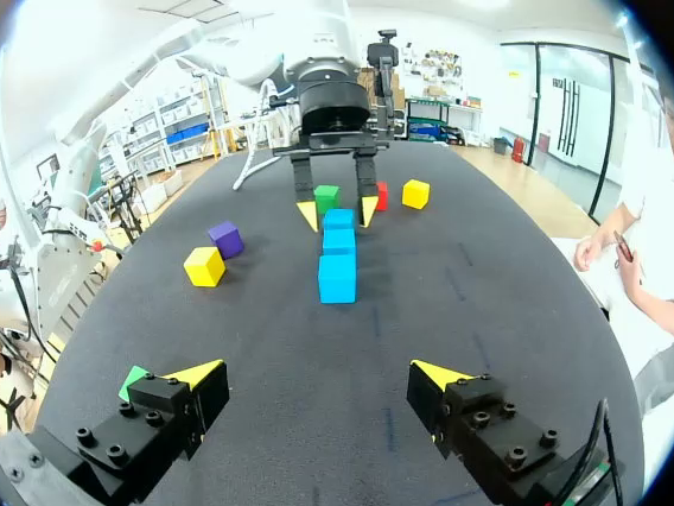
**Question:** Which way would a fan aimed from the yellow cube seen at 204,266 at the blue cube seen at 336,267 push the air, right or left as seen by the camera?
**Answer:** Right

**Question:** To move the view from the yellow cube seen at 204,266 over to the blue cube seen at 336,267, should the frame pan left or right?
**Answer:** Right

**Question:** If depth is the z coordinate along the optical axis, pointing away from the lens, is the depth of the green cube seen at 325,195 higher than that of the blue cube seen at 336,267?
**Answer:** Yes

